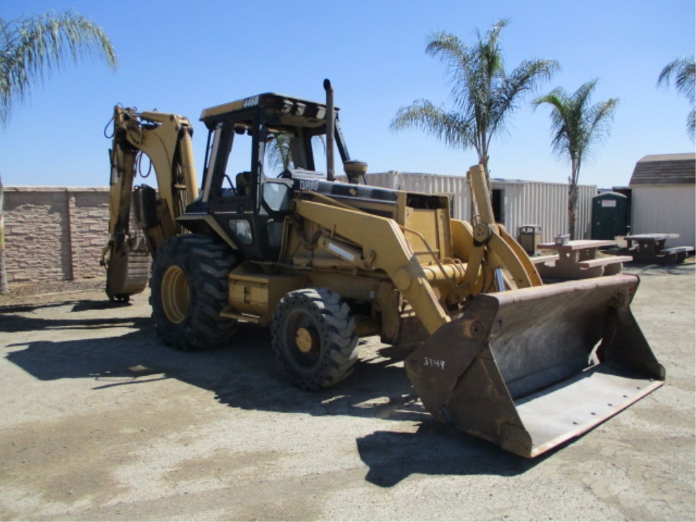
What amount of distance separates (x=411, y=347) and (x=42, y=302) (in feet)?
24.8

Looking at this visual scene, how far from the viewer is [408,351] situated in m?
7.11

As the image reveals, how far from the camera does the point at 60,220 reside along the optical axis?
13180mm

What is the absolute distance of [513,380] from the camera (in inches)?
191

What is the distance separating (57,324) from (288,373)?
5.16m

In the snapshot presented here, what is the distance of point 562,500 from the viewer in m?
3.52

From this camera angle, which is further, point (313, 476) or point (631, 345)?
point (631, 345)

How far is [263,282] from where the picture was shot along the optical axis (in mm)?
6555

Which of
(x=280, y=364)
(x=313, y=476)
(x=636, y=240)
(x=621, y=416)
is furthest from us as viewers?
(x=636, y=240)

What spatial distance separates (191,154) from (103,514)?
5612 mm

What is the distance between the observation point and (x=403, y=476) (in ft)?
12.7

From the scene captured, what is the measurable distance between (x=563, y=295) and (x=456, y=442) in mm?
1501

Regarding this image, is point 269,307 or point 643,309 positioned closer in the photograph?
point 269,307

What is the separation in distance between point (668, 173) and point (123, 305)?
21.9 meters

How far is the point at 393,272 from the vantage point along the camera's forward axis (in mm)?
5355

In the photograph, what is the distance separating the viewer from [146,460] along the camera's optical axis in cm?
417

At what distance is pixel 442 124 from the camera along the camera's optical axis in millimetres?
16094

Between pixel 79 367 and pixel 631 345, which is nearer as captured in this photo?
pixel 631 345

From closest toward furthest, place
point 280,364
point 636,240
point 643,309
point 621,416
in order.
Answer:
point 621,416 → point 280,364 → point 643,309 → point 636,240

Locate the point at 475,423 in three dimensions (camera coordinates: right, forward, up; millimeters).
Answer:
(891, 4180, -1143)

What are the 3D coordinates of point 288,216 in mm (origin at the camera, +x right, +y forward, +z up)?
(-670, 6695, 495)

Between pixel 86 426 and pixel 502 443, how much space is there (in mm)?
3281

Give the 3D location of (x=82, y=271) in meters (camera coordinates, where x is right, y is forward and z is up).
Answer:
(-6.06, 13.58, -0.24)
